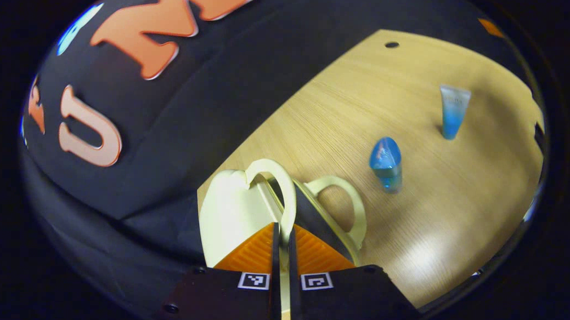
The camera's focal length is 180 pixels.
Seen from the camera, pixel 261,32 lies at a depth of 35 cm.
Seen from the camera, the black cloth wall at 195,103 lies at a depth of 45 cm.
When pixel 191,90 and pixel 149,169 are compared by distance to the camera, the closer is pixel 191,90.
By my estimate, pixel 154,133 is 44 cm from the camera.
The z-distance from the camera to pixel 157,106 is 39 cm.
The distance from the camera to pixel 188,114 is 46 cm.
The depth of pixel 303,267 is 8 cm.
The direct distance between the black cloth wall at 195,103 and pixel 303,267 works out to 52 cm.
